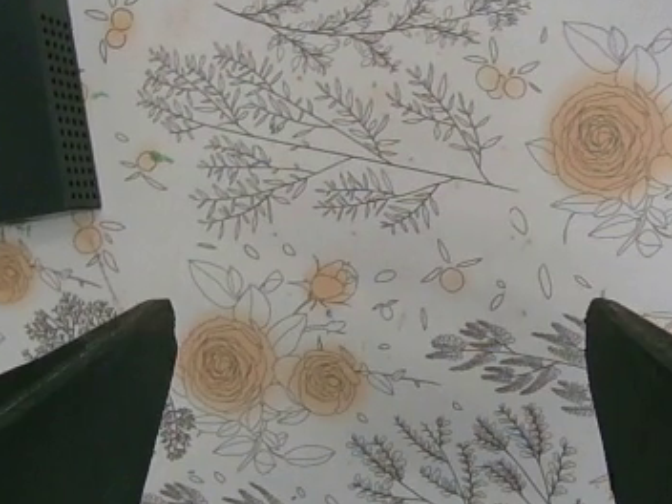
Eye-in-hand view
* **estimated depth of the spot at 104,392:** 11.6 cm
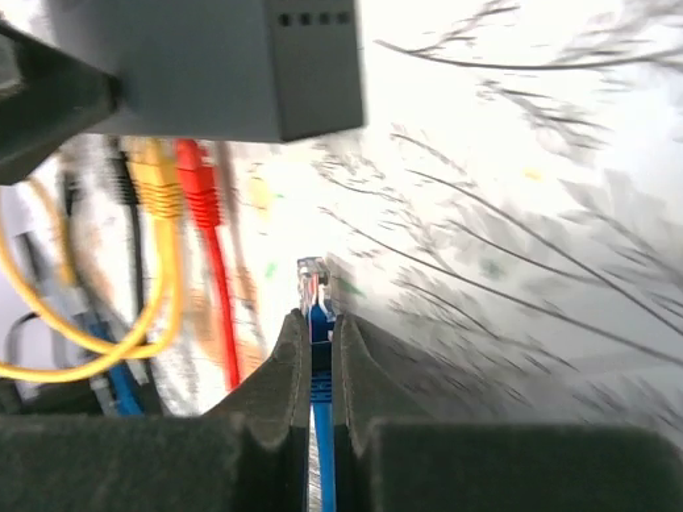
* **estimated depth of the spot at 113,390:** 42.3 cm
